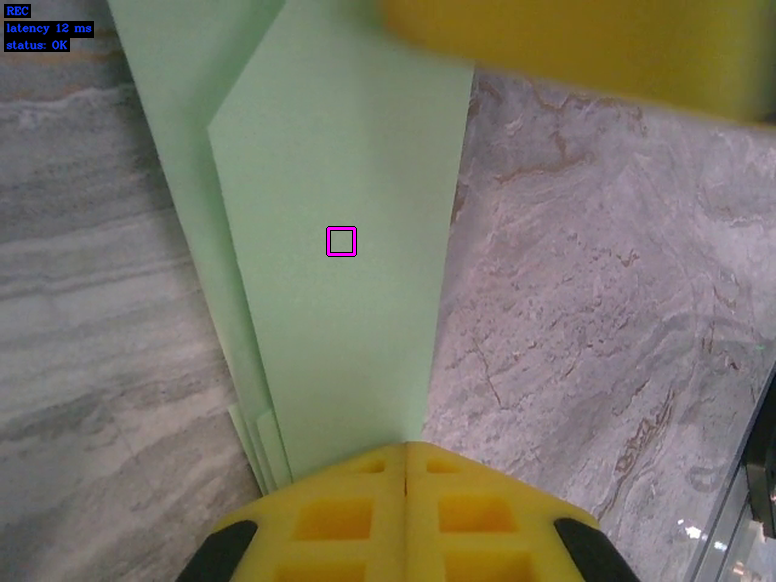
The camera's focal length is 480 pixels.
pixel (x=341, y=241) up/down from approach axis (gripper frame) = up 0.046 metres
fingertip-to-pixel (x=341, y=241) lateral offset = left 0.010 metres
